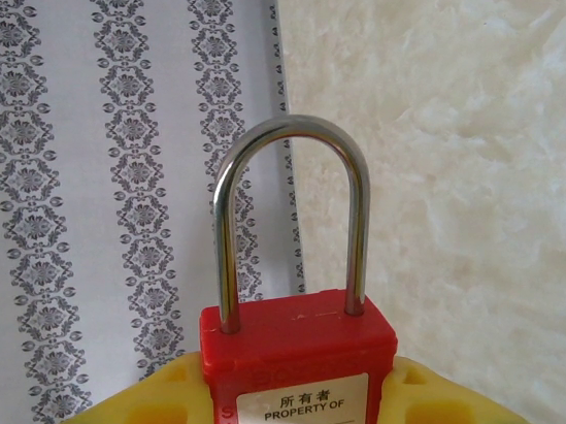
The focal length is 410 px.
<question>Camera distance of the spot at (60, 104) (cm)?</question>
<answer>51.9 cm, roughly.</answer>
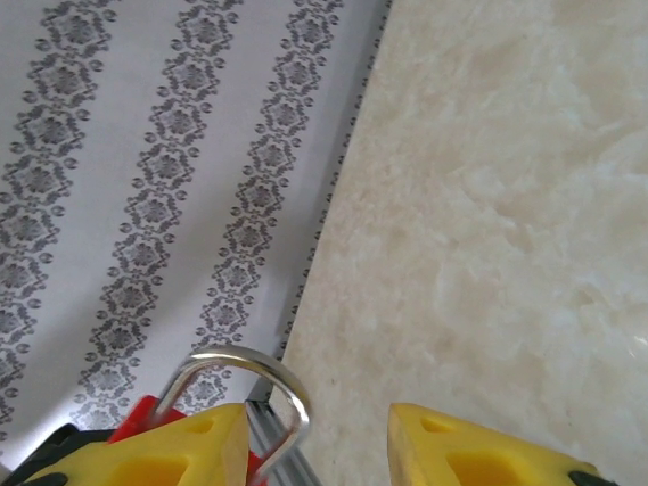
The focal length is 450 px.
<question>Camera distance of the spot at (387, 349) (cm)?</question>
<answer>41.4 cm, roughly.</answer>
